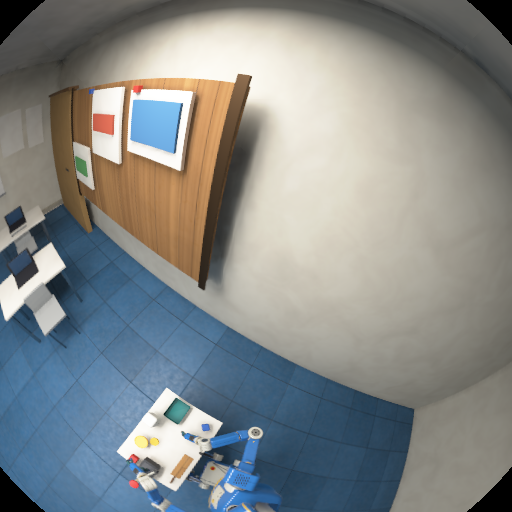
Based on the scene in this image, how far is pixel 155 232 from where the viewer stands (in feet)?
5.183

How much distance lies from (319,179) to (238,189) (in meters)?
0.541

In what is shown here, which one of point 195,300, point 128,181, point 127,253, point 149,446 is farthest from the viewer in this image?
point 127,253

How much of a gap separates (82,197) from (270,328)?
11.131 ft

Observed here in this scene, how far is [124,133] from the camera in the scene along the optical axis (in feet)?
3.661

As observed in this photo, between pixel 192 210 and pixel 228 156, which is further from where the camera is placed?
pixel 192 210

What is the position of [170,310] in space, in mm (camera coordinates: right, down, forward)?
(-1086, 692, 2318)

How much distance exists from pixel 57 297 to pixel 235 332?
261.2 cm

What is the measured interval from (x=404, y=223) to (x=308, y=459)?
252.0cm

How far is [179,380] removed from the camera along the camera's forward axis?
5.752 feet

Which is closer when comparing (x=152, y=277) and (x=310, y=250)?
(x=310, y=250)

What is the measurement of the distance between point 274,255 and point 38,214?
3554mm

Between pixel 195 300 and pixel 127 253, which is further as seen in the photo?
pixel 127 253

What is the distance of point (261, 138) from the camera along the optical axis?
1.025 meters

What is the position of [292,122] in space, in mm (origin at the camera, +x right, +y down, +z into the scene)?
(197, -721, 901)

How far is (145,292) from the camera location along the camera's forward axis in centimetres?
236.9

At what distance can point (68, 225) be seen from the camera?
2.620 meters

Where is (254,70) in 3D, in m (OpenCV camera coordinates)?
(-0.008, -1.045, 0.783)

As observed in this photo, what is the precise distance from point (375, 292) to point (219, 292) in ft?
4.885

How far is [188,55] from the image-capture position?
0.811m

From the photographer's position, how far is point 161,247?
166.0cm

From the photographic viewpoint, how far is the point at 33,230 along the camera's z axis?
2188mm

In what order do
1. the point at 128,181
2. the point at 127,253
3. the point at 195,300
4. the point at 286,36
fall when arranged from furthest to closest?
1. the point at 127,253
2. the point at 195,300
3. the point at 128,181
4. the point at 286,36
